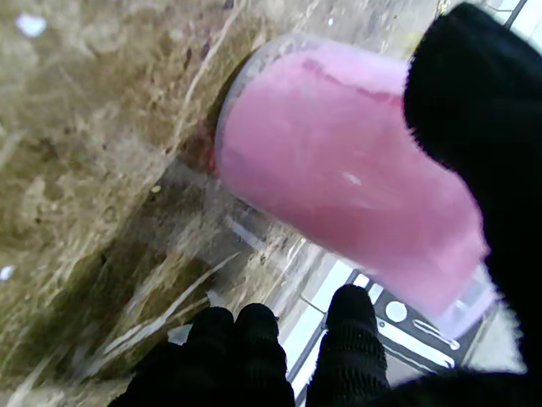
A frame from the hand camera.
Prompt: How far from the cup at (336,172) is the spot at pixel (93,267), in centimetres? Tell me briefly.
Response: The spot at pixel (93,267) and the cup at (336,172) sit about 7.0 cm from each other.

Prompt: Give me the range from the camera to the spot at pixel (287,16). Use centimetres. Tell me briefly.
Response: The distance between the lens and the spot at pixel (287,16) is 11.8 cm.

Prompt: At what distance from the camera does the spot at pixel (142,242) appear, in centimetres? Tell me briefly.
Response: Seen from the camera, the spot at pixel (142,242) lies at a depth of 11.3 cm.

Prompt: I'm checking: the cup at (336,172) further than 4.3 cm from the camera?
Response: yes

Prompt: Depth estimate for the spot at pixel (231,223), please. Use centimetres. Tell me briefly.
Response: Seen from the camera, the spot at pixel (231,223) lies at a depth of 15.5 cm.

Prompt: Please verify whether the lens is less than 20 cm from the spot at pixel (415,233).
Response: yes

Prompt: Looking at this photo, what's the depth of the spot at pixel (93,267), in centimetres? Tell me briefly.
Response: From the viewpoint of this photo, the spot at pixel (93,267) is 10.1 cm away.

